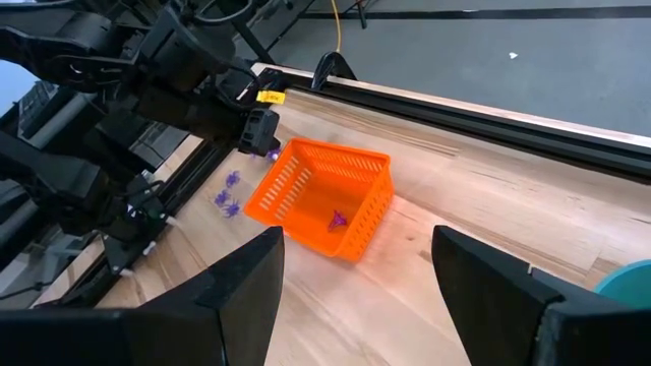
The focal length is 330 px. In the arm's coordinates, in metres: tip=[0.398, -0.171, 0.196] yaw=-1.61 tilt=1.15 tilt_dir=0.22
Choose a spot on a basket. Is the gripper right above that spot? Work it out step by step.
Basket: at (324, 198)
Spot straight below the gripper: (483, 363)
Offset right in the image ~ -0.130 m
Offset up in the image ~ 0.196 m
Image right, in the arm's axes = (cos(yaw), sin(yaw)) = (cos(-1.61), sin(-1.61)) = (-0.039, -0.999)
Image up, in the arm's axes = (-sin(yaw), cos(yaw)) = (0.999, -0.039)
Move = offset right * image right + offset up * image up = -0.130 * (-0.039, -0.999) + 0.196 * (0.999, -0.039) = (0.201, 0.122) m
New position = tip + move = (0.398, -0.171) + (0.201, 0.122) = (0.599, -0.049) m
Distance to move = sqrt(0.201**2 + 0.122**2) = 0.235 m
Lined up (within 0.02 m)? 0.235 >= 0.02, so no
